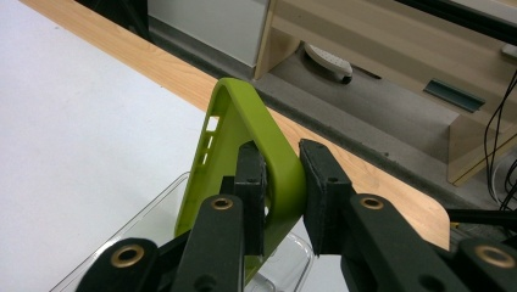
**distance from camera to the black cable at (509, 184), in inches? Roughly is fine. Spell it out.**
fifty-two inches

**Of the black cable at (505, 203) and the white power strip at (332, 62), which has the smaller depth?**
the black cable

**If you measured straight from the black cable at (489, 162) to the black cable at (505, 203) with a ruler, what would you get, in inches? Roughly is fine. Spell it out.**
eight inches

